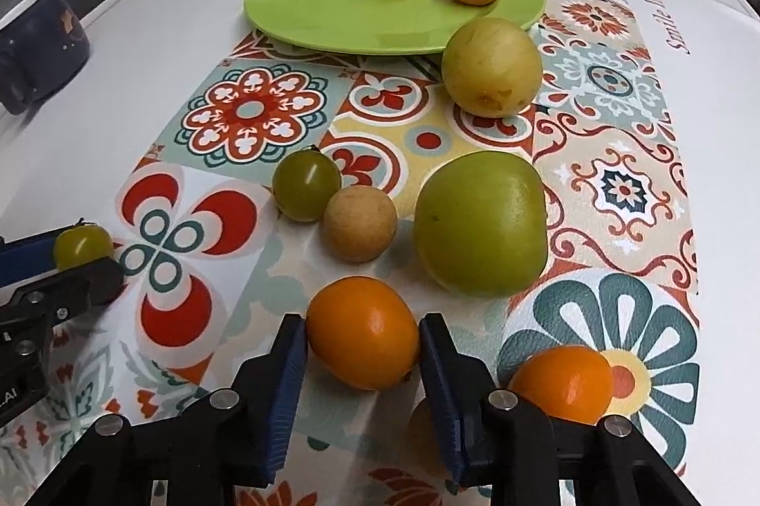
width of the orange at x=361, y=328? 3.6 centimetres.
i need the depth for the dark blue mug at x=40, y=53 22.9 centimetres.
